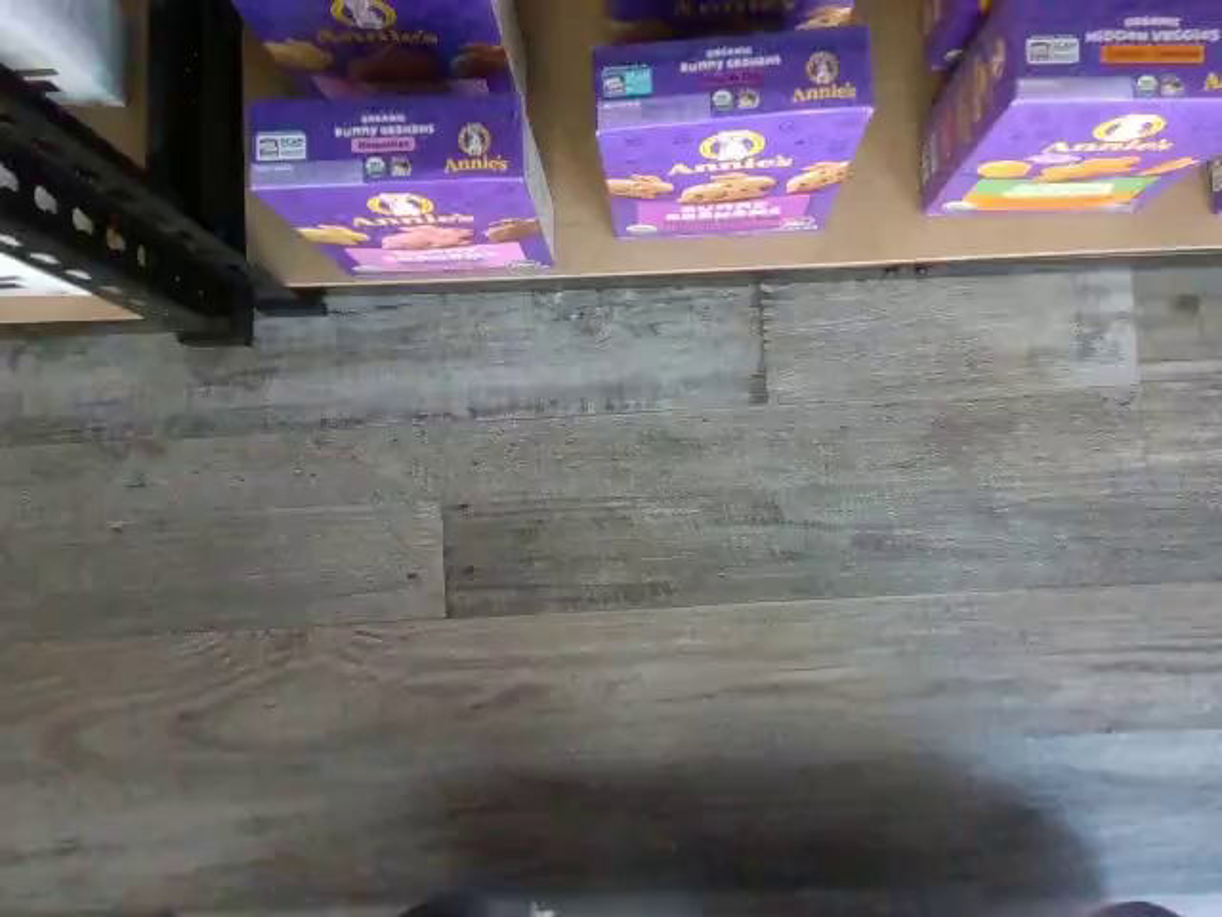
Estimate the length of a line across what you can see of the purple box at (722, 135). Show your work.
Actual size ≈ 13.7 cm
Opposite edges: (600, 143), (865, 126)
Size in the image = √((865 − 600)² + (143 − 126)²) = 266 px
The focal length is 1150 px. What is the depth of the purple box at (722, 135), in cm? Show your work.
Distance = focal length × actual size ÷ size in the image = 1150 × 13.7 ÷ 266 = 59.2 cm
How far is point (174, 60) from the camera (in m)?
0.731
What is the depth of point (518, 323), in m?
0.846
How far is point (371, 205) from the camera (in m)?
0.607
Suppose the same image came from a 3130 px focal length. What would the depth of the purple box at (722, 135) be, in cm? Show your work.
Distance = focal length × actual size ÷ size in the image = 3130 × 13.7 ÷ 266 = 161.2 cm
